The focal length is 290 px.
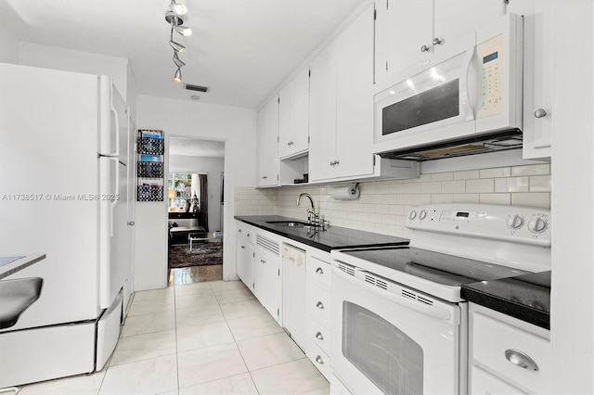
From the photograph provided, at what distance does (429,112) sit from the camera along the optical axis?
1402mm

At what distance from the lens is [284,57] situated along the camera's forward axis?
2.83 m

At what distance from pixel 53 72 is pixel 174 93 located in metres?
1.90

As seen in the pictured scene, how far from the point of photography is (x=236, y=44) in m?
2.57

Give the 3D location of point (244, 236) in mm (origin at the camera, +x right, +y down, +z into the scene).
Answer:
(-662, 498, 3725)

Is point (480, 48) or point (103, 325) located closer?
point (480, 48)

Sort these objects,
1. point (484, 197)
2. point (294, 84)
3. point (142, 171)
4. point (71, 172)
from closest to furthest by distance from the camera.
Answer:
point (484, 197), point (71, 172), point (294, 84), point (142, 171)

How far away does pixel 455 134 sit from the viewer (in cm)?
127

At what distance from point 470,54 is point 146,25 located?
90.9 inches

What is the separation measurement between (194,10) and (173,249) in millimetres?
5400

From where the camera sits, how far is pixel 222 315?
116 inches

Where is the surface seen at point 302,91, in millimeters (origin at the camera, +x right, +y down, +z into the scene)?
(50, -1046, 2902)

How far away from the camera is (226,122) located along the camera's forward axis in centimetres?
422

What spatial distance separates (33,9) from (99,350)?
247 centimetres

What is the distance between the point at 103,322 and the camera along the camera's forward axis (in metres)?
2.03

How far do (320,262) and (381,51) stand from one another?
1349mm

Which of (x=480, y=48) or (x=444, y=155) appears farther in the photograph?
(x=444, y=155)

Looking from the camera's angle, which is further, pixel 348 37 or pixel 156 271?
pixel 156 271

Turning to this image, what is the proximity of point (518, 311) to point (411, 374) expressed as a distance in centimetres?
51

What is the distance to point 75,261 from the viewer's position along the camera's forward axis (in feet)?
6.32

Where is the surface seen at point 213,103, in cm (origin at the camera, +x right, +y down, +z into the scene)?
(-116, -132, 413)

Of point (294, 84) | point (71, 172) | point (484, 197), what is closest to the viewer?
point (484, 197)

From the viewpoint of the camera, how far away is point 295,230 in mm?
2594
